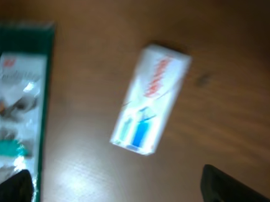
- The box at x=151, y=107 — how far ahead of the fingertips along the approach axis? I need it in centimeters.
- Approx. 15 cm.
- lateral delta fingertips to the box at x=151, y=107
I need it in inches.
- It comes to 2 in right.
